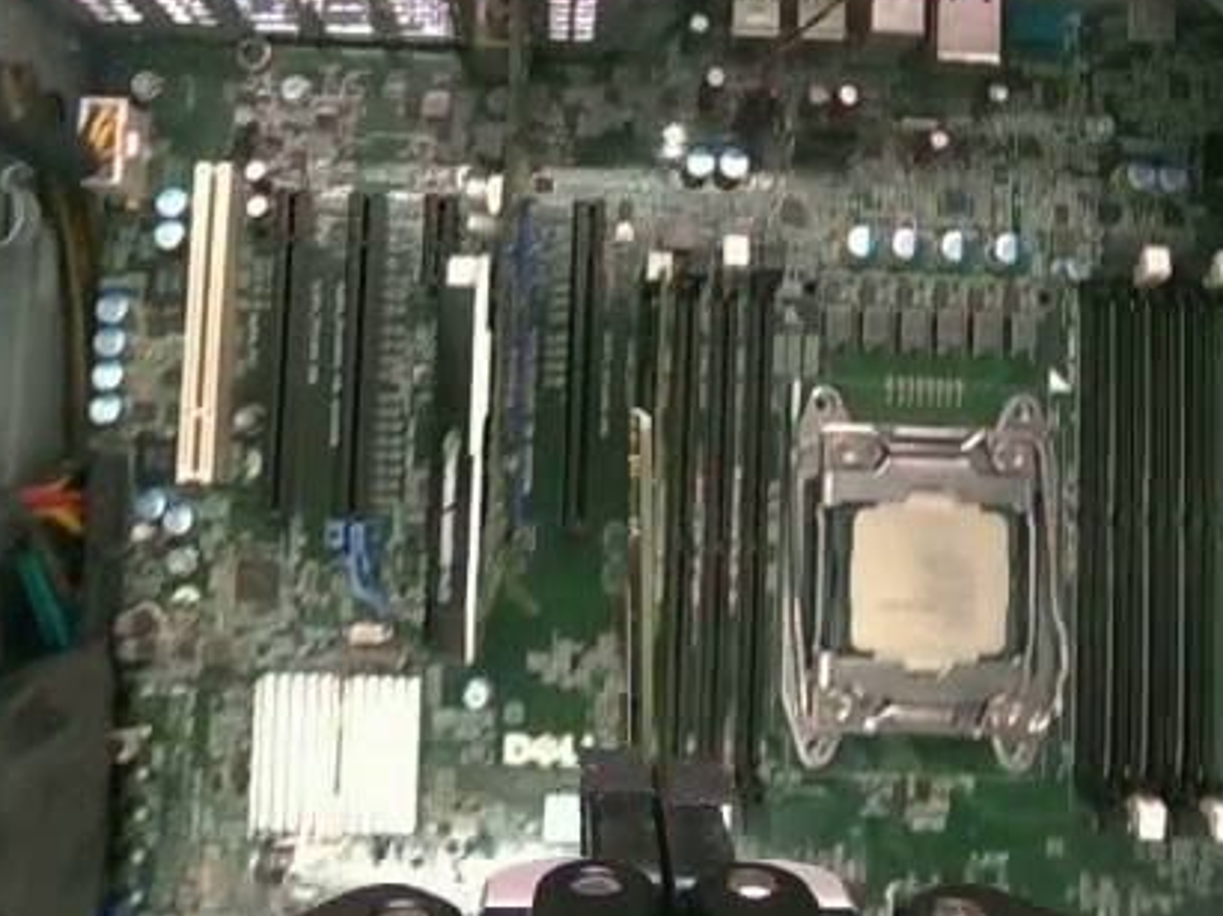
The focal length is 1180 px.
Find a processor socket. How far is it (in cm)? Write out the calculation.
Location: (920, 631)
Endpoints: (922, 733), (930, 429)
Span in pixels = √((930 − 922)² + (733 − 429)²) = 304 px
True span ≈ 8.3 cm
Distance from the camera = focal length × true span ÷ span in pixels = 1180 × 8.3 ÷ 304 = 32.2 cm
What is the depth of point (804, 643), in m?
0.323
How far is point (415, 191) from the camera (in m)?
0.332
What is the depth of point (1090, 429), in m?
0.329
